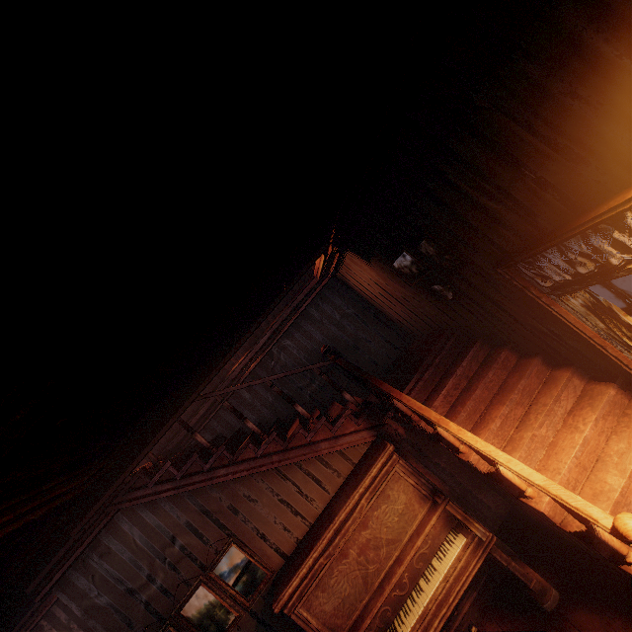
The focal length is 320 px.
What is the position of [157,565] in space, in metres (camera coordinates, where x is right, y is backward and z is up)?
(-1.84, -3.68, -2.90)

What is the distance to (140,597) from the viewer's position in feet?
11.8

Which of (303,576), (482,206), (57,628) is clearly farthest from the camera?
(57,628)

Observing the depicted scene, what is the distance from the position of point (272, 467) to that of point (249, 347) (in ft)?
6.94

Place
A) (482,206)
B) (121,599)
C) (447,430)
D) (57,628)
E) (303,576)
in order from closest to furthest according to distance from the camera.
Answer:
(482,206)
(447,430)
(303,576)
(121,599)
(57,628)

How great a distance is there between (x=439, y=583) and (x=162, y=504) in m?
3.13

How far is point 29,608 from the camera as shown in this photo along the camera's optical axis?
437 centimetres

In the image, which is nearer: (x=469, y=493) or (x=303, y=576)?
(x=303, y=576)

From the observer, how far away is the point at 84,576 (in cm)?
361

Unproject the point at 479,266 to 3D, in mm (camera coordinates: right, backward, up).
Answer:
(1476, -2854, 450)

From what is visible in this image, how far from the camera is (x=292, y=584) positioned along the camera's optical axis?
3.23m

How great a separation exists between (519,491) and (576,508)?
3.17 ft

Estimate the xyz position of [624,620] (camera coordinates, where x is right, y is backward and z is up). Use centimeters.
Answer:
(238, -244, -235)

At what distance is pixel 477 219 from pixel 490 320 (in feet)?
4.74

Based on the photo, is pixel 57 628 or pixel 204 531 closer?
pixel 204 531

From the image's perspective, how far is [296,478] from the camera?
155 inches

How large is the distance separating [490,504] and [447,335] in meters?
2.17

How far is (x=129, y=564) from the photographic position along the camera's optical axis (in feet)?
12.0

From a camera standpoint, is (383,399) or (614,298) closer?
(383,399)

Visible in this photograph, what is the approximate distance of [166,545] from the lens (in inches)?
146

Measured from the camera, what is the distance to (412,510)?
11.3 ft

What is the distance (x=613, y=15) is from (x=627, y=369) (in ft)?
8.06

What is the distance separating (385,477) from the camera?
3.47 meters
